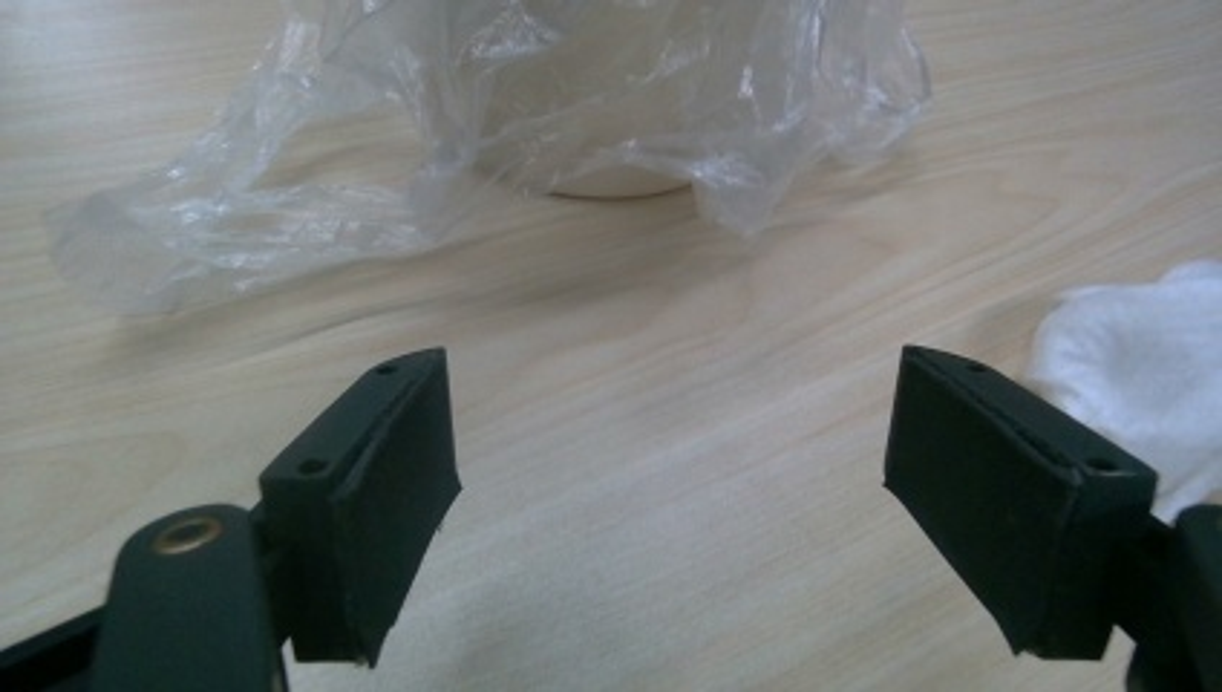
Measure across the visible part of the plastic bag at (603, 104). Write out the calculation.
Actual size ≈ 26.4 cm
Edges: (171, 162), (920, 63)
Size in the image = √((920 - 171)² + (162 - 63)²) = 756 px
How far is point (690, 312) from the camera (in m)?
0.190
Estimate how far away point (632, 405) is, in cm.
16.9
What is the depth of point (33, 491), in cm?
14.2
